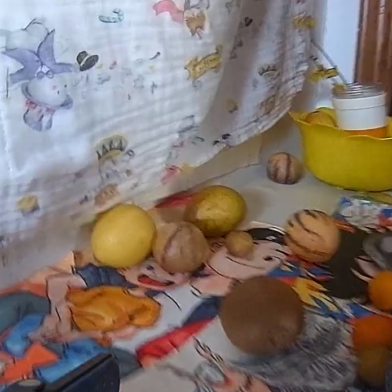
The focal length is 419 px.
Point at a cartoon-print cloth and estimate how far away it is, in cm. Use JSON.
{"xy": [92, 316], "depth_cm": 29.9}
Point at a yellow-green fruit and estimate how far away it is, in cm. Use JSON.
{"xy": [216, 210], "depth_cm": 42.1}
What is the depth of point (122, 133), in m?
0.306
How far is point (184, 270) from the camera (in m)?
0.366
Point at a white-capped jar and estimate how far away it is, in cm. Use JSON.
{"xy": [360, 104], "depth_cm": 55.5}
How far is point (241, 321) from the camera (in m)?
0.267
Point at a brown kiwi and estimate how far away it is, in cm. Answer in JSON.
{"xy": [262, 314], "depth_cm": 26.5}
